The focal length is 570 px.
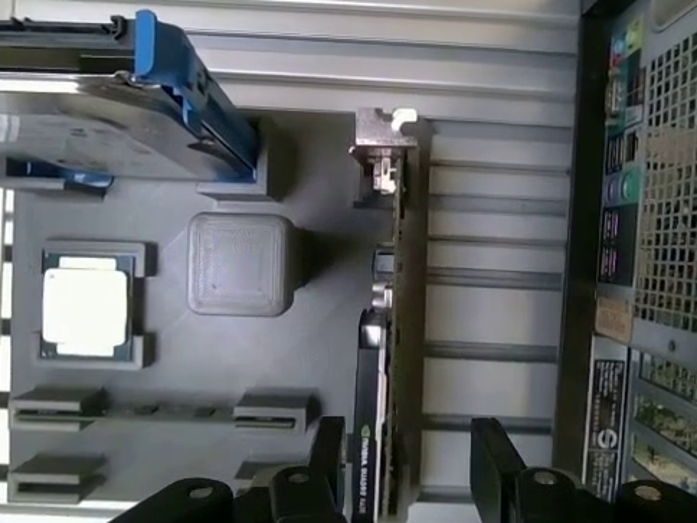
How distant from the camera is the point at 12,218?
304 mm

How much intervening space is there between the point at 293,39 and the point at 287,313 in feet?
0.48

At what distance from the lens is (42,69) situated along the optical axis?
15.1 centimetres

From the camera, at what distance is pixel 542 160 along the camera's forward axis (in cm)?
30.0

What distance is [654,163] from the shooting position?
0.23 metres

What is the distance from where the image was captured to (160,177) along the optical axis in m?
0.29

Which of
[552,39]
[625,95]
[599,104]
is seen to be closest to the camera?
[625,95]

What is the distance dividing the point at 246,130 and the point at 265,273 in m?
0.11

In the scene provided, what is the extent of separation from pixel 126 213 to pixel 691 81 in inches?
10.40

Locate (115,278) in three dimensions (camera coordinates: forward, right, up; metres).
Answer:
(0.286, -0.115, -0.009)

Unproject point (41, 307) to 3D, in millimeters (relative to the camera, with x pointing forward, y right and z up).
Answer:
(301, -160, -24)

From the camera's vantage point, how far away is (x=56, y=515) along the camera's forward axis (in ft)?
1.02

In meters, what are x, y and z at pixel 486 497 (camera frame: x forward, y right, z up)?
(0.133, 0.033, -0.056)

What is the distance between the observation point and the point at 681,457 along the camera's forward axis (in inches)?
8.12

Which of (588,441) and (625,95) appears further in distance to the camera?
(588,441)

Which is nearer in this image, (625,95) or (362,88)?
(625,95)

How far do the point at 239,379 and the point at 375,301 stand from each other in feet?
0.35

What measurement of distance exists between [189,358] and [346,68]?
17.4 cm

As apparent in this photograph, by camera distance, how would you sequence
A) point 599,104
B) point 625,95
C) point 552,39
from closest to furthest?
point 625,95, point 599,104, point 552,39

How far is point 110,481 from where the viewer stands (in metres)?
0.30

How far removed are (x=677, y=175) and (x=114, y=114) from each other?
0.20 m

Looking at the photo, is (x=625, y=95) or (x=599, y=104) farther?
(x=599, y=104)

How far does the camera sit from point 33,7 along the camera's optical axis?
30.8cm
